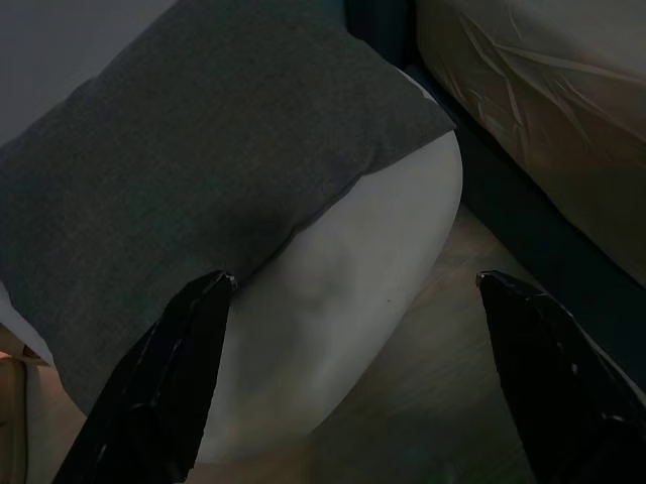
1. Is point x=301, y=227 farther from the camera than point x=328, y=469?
no
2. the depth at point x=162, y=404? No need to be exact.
about 7 cm
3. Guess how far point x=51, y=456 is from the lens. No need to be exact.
about 81 cm
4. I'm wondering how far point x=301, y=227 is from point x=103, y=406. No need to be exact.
about 31 cm
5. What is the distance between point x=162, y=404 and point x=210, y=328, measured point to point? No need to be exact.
about 3 cm
